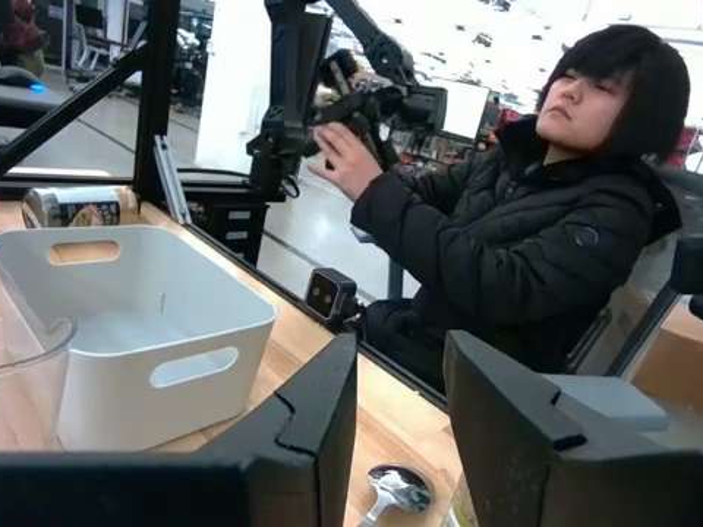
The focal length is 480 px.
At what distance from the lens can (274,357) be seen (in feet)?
1.44

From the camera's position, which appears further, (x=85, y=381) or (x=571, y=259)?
(x=571, y=259)

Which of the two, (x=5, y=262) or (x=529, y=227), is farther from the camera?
(x=529, y=227)

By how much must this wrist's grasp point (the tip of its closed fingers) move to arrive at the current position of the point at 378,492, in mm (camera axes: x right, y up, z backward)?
(6, -130, -199)

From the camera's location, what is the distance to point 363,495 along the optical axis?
313mm

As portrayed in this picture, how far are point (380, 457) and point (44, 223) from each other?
1.512ft

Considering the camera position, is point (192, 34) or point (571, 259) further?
point (192, 34)

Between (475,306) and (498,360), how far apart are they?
497 mm

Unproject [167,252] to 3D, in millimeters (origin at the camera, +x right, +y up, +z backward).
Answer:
(-171, 10, -444)

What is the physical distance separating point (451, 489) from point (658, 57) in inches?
21.54

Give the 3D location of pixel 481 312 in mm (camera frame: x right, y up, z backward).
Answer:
(156, -59, -568)

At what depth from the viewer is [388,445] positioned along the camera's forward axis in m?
0.36

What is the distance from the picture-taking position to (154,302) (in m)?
0.46

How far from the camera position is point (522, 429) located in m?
0.06

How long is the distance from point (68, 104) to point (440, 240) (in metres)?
0.54

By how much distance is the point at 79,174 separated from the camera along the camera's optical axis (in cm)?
76.3

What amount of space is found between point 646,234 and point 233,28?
10.633 feet

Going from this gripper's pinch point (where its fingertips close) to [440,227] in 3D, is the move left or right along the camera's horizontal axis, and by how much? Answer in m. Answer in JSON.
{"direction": "right", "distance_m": 0.098}

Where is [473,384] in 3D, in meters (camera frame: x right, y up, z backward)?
(0.022, -0.021, -0.083)

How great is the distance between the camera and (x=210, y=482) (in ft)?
0.12

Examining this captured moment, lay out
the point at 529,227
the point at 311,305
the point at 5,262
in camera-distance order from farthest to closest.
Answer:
the point at 529,227
the point at 311,305
the point at 5,262

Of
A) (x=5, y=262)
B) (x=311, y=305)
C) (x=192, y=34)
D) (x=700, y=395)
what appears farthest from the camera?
(x=192, y=34)

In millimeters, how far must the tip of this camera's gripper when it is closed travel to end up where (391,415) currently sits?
311

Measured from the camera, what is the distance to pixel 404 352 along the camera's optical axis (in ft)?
2.04

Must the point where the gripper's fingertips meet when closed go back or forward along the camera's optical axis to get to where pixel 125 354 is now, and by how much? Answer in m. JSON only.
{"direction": "forward", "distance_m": 0.143}

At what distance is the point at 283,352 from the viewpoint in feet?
1.49

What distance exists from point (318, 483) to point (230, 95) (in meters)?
3.54
